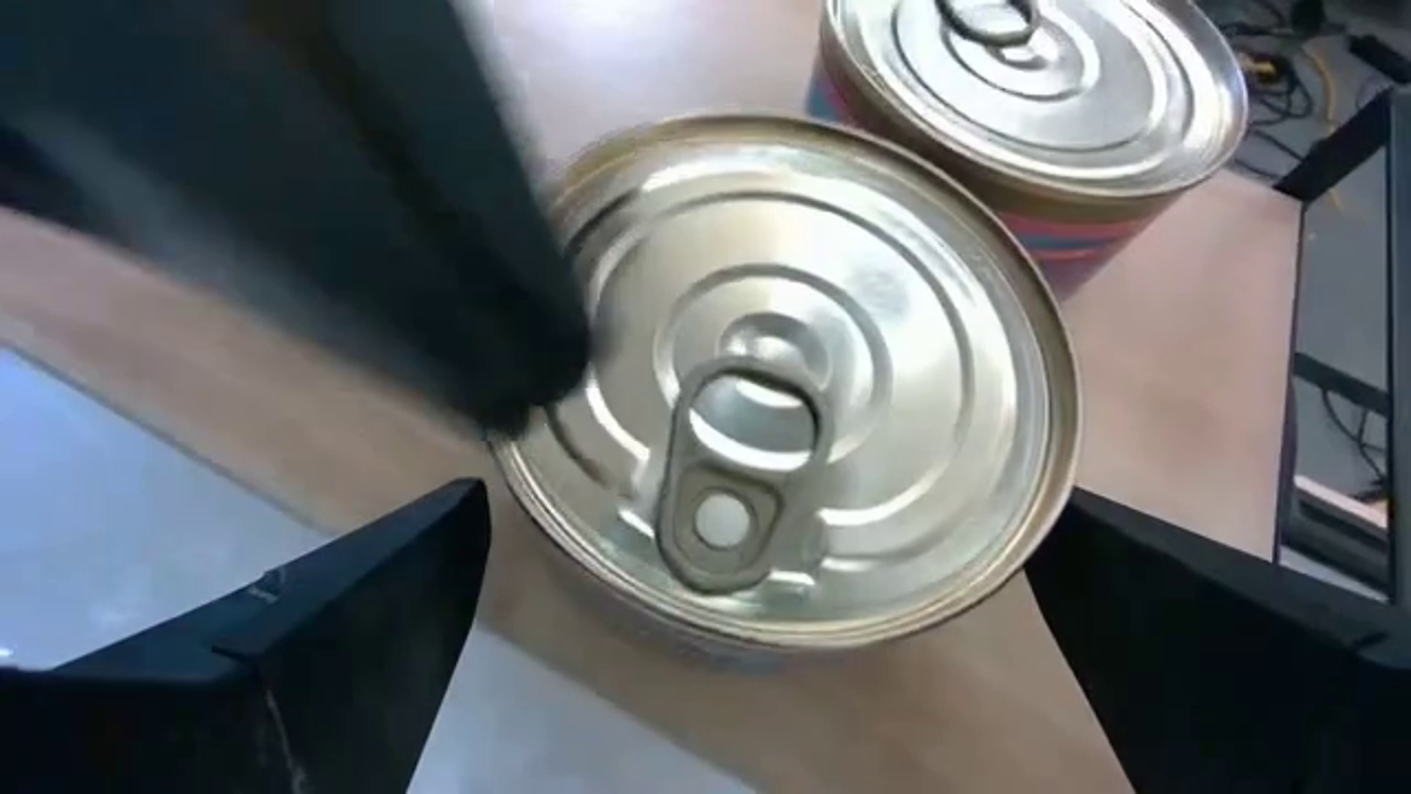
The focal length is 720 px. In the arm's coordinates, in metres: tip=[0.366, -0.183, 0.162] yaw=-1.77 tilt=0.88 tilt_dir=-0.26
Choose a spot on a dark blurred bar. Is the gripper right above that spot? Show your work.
Dark blurred bar: at (419, 265)
Spot straight below the gripper: (768, 517)
Offset right in the picture ≈ -0.035 m
Offset up in the picture ≈ -0.004 m
Picture right, in the arm's axes = (cos(yaw), sin(yaw)) = (cos(-1.77), sin(-1.77)) = (-0.198, -0.980)
Picture up, in the arm's axes = (-sin(yaw), cos(yaw)) = (0.980, -0.198)
Move = offset right · picture right + offset up · picture up = -0.035 · (-0.198, -0.980) + (-0.004) · (0.980, -0.198) = (0.003, 0.035) m
Goal = tip + move = (0.366, -0.183) + (0.003, 0.035) = (0.369, -0.148) m
Distance to move = √(0.003² + 0.035²) = 0.035 m
Lined up (within 0.02 m)? 0.035 ≥ 0.02, so no
